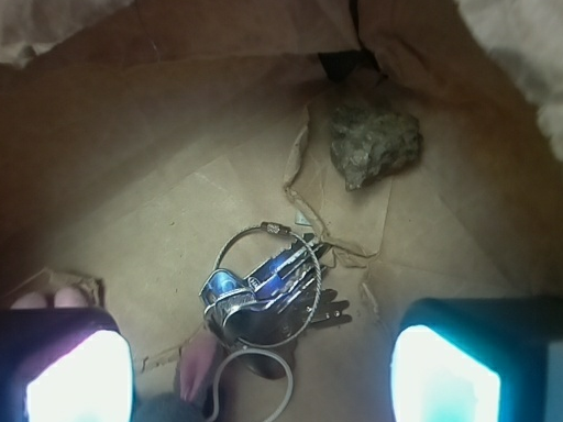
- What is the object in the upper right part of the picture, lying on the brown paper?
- A rough rock
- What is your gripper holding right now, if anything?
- Nothing
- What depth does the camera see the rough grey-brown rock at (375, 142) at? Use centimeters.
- 13 cm
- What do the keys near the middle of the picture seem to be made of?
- They seem to be made of metal.
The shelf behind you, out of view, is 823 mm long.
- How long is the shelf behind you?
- 823 mm
